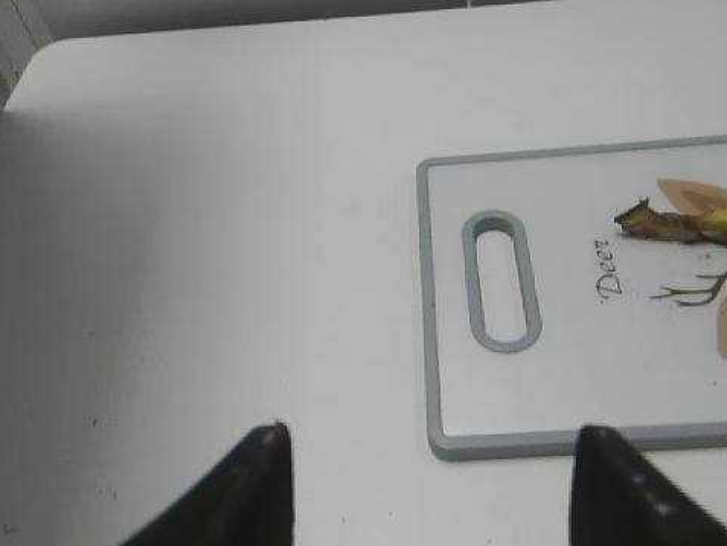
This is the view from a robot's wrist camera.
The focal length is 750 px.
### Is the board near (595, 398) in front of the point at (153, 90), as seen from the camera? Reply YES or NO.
YES

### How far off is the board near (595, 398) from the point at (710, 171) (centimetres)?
20 centimetres

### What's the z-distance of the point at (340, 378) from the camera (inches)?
16 inches

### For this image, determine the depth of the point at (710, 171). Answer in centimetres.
48 centimetres

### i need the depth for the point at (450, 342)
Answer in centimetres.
42 centimetres

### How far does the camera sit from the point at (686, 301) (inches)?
16 inches

